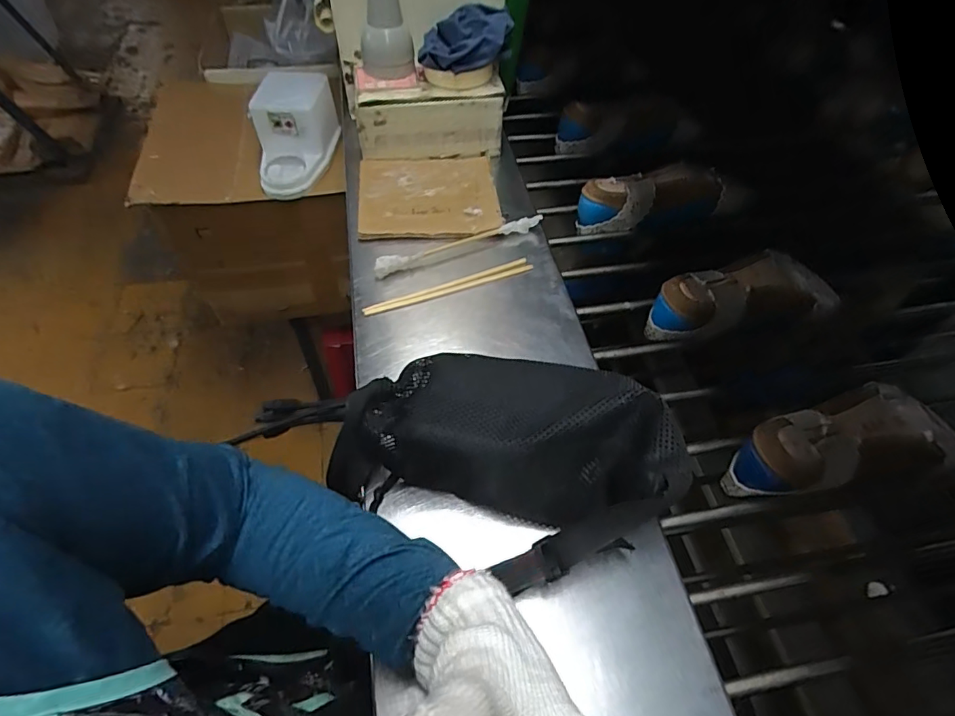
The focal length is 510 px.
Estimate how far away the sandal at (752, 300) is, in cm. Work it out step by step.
Edges: (644, 333), (838, 296)
Real size ≈ 22.9 cm
Apparent size = √((838 - 644)² + (333 - 296)²) = 197 px
Depth = focal length × real size / apparent size = 510 × 22.9 / 197 = 59.3 cm
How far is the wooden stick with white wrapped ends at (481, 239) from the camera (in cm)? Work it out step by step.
Edges: (374, 270), (542, 216)
Real size ≈ 20.5 cm
Apparent size = √((542 - 374)² + (270 - 216)²) = 176 px
Depth = focal length × real size / apparent size = 510 × 20.5 / 176 = 59.4 cm
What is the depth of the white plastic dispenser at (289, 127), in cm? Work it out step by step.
Edges: (293, 70), (293, 199)
Real size ≈ 20.0 cm
Apparent size = 199 - 70 = 129 px
Depth = focal length × real size / apparent size = 510 × 20.0 / 129 = 79.1 cm
